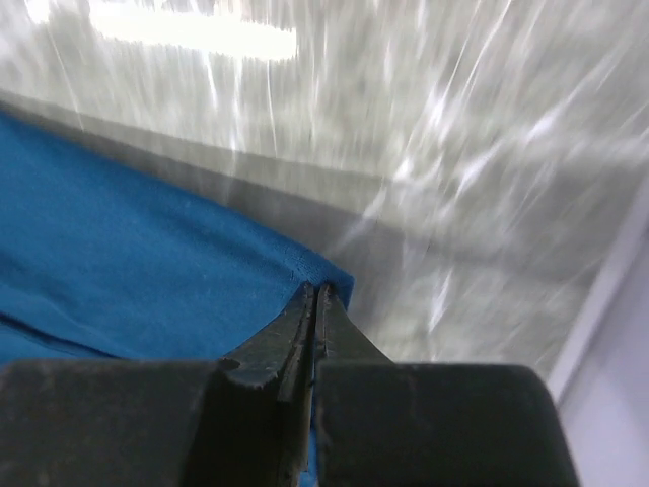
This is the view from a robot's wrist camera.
Q: Checking: how far is the surface at (224, 318) from my camera right now?
A: Depth: 8.1 in.
Q: Is the separation between the surface at (34, 302) and the camera under 3.8 in?
A: nope
Q: From the camera, how far is the surface at (33, 148)?
A: Close to 7.5 in.
Q: Would you say the surface at (469, 126) lies more than 4 in from where the camera is?
A: yep
Q: Tell me if the surface at (312, 136) is nearer to the camera than 10 in.
A: yep
Q: what is distance of the surface at (494, 137) to the camera
A: The surface at (494, 137) sits about 5.9 in away.
